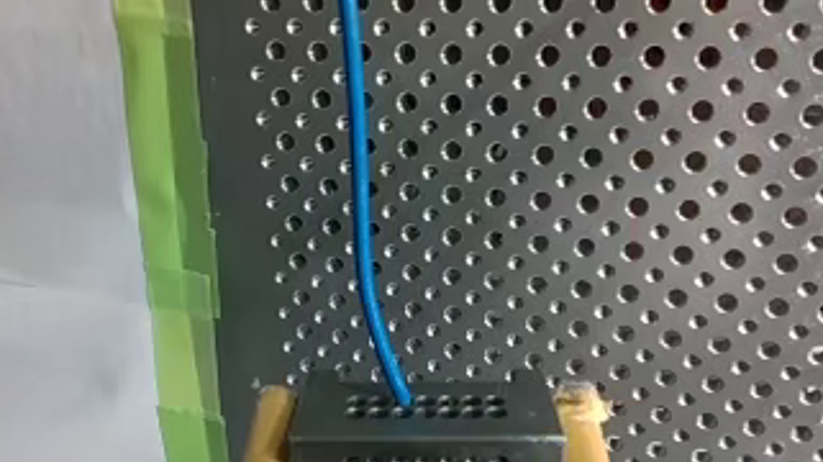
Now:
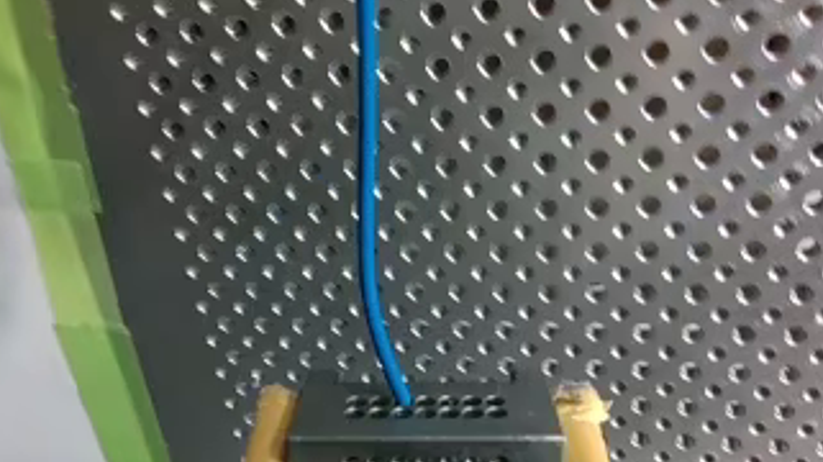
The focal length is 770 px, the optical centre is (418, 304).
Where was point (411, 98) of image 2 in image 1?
[510, 260]
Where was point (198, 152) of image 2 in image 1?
[314, 279]
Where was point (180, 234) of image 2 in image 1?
[286, 344]
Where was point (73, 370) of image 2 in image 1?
[165, 447]
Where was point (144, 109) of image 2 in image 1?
[274, 239]
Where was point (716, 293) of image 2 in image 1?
[765, 457]
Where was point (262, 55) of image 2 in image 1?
[385, 209]
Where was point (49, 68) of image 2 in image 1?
[198, 196]
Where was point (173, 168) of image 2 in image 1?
[290, 289]
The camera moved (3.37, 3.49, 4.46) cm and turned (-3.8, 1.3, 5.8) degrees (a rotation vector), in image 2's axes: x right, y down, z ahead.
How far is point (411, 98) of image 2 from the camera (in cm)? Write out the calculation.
Same point in image 1: (510, 260)
Lens distortion: small
Corrected for the turn = (510, 260) rotated by (3.8, -1.3, -5.8) degrees = (485, 200)
Shift in y = 200 - 98 = 102 px
Pixels from centre = 200 - 304 = -104 px
Depth = (focal length * move down - pixels from centre * move ahead) / shift = (770 * 3.49 - (-104) * 4.46) / 102 = (2687.3 - (-463.84)) / 102 = 3151.14 / 102 = 30.9 cm
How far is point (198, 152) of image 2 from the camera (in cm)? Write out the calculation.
Same point in image 1: (314, 279)
Lens distortion: small
Corrected for the turn = (314, 279) rotated by (3.8, -1.3, -5.8) degrees = (291, 239)
Shift in x = 291 - 198 = 93 px
Pixels from centre = 291 - 418 = -127 px
Depth = (focal length * move right - pixels from centre * move ahead) / shift = (770 * 3.37 - (-127) * 4.46) / 93 = (2594.9 - (-566.42)) / 93 = 3161.32 / 93 = 34.0 cm
